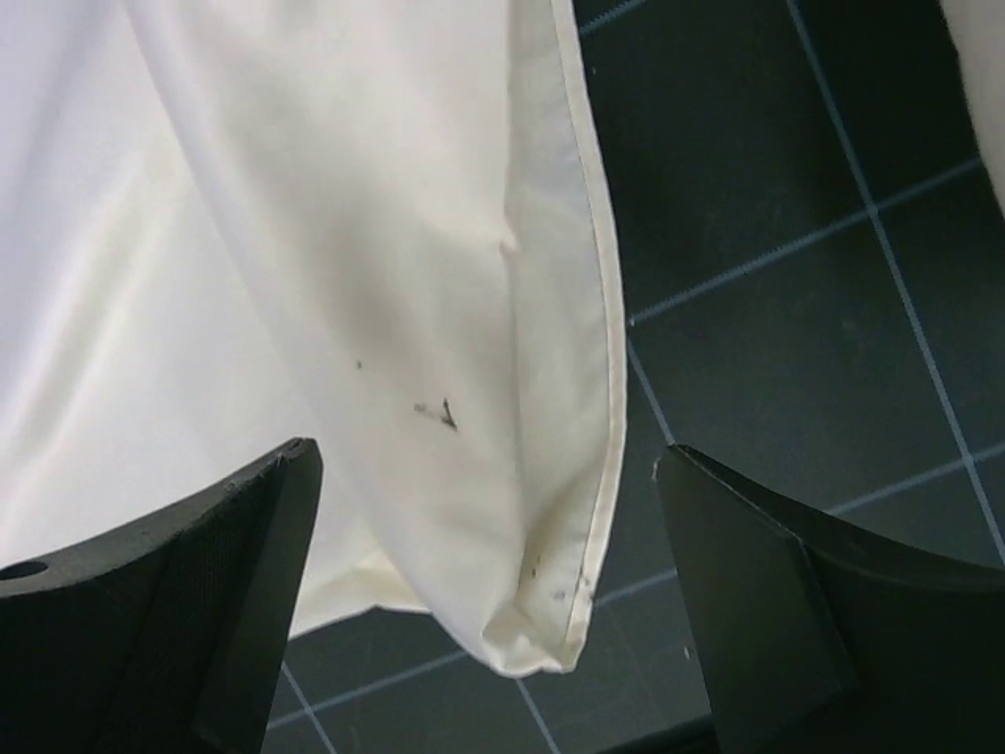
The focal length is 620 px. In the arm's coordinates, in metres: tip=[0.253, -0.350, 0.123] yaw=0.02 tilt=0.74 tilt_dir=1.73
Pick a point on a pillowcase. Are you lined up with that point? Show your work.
Pillowcase: at (471, 362)
Spot straight below the gripper: (517, 399)
Error right in the picture ≈ -0.016 m
Error up in the picture ≈ 0.013 m
Picture right, in the arm's axes = (cos(yaw), sin(yaw)) = (cos(0.02), sin(0.02)) = (1.000, 0.020)
Picture up, in the arm's axes = (-sin(yaw), cos(yaw)) = (-0.020, 1.000)
Move = error right · picture right + error up · picture up = -0.016 · (1.000, 0.020) + 0.013 · (-0.020, 1.000) = (-0.016, 0.013) m
New position = tip + move = (0.253, -0.350) + (-0.016, 0.013) = (0.237, -0.337) m
Distance to move = √((-0.016)² + 0.013²) = 0.021 m
Lined up (within 0.02 m)? 0.021 ≥ 0.02, so no
